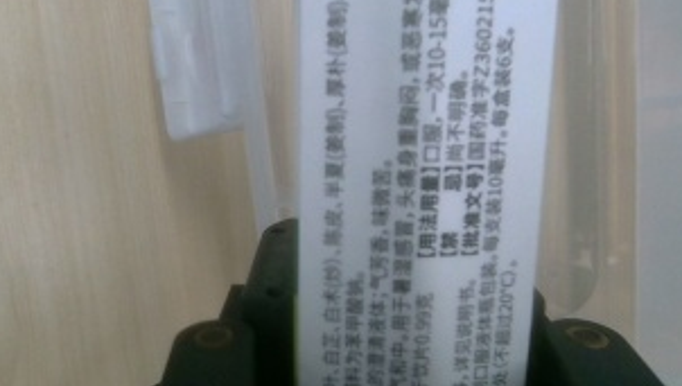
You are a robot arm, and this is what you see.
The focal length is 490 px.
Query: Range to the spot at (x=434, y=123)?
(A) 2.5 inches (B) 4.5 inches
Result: A
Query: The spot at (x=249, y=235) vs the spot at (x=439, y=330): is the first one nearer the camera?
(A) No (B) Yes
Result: A
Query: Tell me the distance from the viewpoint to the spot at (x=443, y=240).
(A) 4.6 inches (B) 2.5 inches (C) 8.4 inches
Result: B
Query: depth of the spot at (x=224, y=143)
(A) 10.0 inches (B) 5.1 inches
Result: A
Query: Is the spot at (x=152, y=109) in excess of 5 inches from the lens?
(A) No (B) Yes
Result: B
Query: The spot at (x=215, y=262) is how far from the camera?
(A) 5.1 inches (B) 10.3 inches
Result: B
